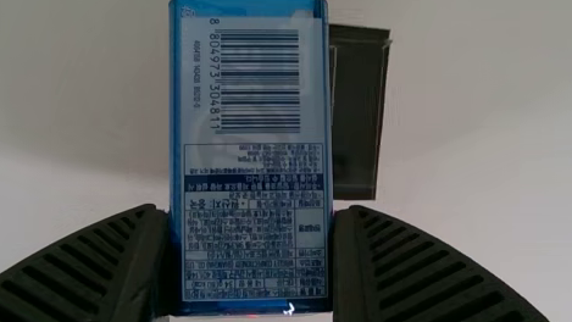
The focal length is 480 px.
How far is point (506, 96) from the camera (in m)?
0.170
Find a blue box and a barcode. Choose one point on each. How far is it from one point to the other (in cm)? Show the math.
Blue box: pixel (251, 105), depth ≈ 11.6 cm
Barcode: pixel (259, 59), depth ≈ 11.7 cm
Gap across the image ≈ 1.2 cm
Depth gap = 11.7 - 11.6 = 0.1 cm
Straight-line distance = √(gap across the image² + depth gap²) = √(1.2² + 0.1²) = 1.2 cm
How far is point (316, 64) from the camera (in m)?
0.118
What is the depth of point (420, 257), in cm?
9.9
